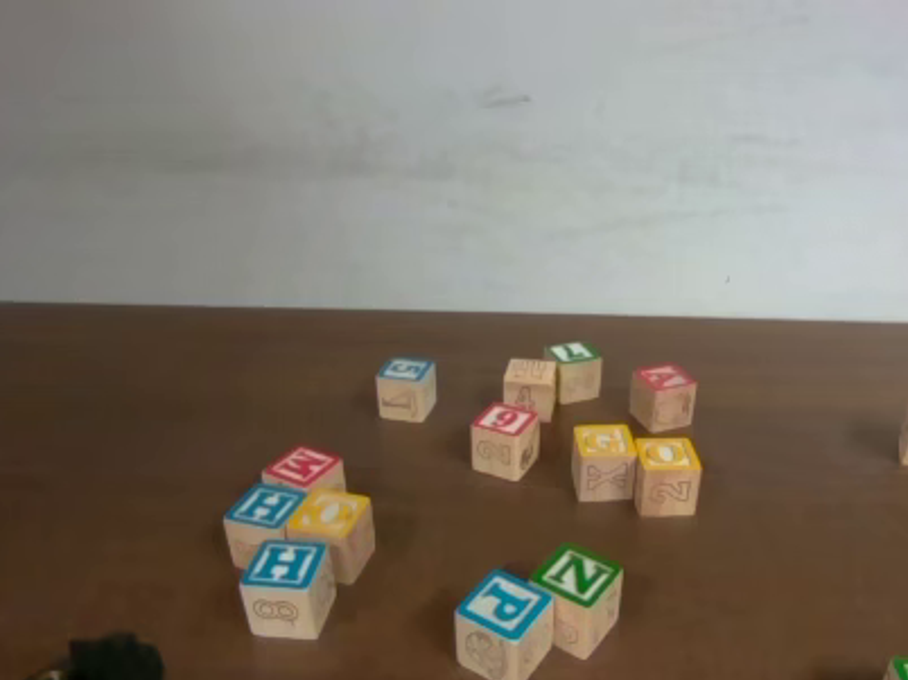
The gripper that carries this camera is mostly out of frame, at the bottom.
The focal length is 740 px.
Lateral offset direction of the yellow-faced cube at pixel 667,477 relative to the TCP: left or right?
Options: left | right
right
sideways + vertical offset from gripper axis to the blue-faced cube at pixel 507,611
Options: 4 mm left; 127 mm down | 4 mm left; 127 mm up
4 mm left; 127 mm down
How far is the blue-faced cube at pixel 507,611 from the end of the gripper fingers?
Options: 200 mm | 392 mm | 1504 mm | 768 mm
200 mm
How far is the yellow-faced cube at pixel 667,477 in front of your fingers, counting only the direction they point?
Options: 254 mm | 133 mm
254 mm
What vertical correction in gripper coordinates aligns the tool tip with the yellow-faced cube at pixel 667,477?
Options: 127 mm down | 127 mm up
127 mm down
